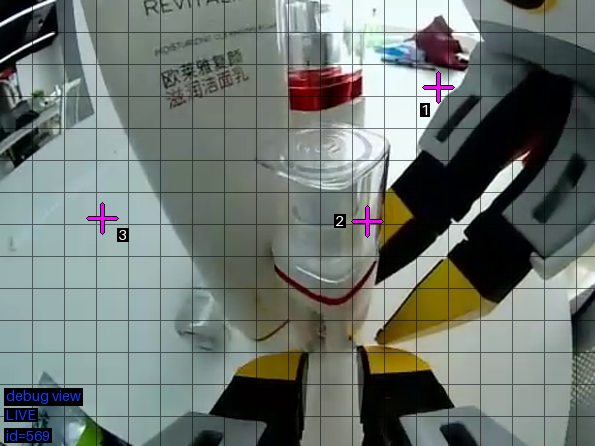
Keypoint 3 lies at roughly 0.26 m from the camera.
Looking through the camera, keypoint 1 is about 0.56 m away.
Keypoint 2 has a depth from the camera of 0.07 m.
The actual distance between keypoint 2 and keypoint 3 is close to 0.31 m.
